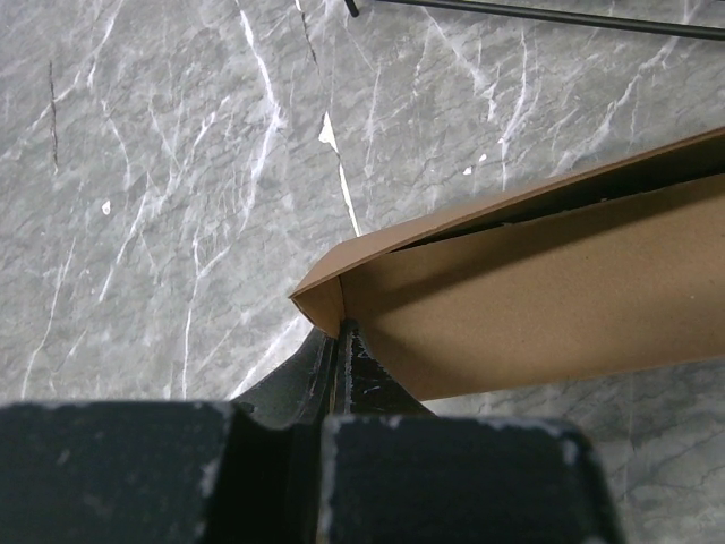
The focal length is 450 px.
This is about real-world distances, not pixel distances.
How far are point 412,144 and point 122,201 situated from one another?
0.213m

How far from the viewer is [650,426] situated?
7.70 inches

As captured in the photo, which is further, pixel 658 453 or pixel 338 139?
pixel 338 139

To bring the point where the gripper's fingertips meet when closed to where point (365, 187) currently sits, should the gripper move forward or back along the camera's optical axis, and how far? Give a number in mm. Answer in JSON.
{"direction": "forward", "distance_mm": 110}

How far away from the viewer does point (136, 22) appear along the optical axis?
0.345 m

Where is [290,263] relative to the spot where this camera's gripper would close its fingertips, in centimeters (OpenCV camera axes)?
(-3.6, -2.4, 11.7)

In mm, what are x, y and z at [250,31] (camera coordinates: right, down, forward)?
(-77, -170, 307)

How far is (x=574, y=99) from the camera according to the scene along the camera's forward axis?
0.753 feet

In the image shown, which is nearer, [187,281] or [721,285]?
[721,285]

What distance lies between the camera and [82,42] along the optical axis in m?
0.362

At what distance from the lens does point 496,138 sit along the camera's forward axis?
23.9 cm

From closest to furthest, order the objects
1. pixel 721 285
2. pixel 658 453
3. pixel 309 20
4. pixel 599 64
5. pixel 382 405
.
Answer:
pixel 382 405 → pixel 721 285 → pixel 658 453 → pixel 599 64 → pixel 309 20

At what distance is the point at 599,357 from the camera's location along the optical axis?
12.9 centimetres

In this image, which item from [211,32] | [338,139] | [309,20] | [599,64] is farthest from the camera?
[211,32]

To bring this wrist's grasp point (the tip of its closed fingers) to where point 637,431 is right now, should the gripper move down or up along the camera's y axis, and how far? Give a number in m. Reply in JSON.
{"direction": "down", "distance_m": 0.053}

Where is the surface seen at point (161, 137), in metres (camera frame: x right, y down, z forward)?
(-0.143, -0.099, 0.317)

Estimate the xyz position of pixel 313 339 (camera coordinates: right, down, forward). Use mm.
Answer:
(-13, 18, 121)

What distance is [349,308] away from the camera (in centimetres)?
15.3

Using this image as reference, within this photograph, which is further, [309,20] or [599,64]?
[309,20]

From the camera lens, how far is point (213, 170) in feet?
0.973

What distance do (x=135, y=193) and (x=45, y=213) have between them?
0.292 feet

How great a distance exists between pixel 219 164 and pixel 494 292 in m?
0.223

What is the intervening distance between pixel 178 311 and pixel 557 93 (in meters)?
0.258

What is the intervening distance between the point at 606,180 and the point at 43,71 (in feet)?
1.450

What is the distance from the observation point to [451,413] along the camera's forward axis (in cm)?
22.4

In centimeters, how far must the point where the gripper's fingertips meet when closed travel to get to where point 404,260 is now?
3.1

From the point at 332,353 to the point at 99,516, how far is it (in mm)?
81
